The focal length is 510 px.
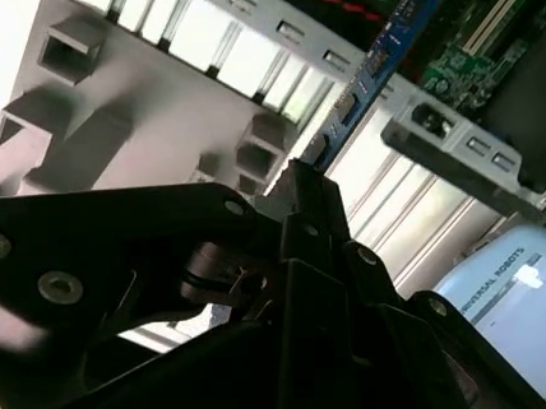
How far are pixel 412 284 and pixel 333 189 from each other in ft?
1.117

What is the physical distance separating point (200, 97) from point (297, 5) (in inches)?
7.22

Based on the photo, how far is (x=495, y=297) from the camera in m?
0.434

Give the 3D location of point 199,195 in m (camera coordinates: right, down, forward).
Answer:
(-0.016, -0.002, 0.113)

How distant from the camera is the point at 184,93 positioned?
1.258 feet

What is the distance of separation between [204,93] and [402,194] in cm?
18.2

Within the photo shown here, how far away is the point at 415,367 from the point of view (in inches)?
3.44

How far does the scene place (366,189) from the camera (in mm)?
426

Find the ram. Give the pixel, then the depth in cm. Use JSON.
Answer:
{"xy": [375, 64], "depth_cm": 17.6}

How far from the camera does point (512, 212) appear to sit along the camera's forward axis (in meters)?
0.272

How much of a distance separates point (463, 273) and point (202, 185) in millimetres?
352

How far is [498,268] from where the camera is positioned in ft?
1.362

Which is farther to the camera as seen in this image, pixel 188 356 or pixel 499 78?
pixel 499 78

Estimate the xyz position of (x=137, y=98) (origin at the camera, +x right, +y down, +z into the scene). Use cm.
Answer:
(-10.2, -8.0, 38.5)

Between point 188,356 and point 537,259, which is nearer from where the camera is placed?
point 188,356

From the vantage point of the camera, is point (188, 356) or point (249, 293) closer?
point (188, 356)

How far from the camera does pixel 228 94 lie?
1.260 ft

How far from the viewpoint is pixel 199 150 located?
40.4cm
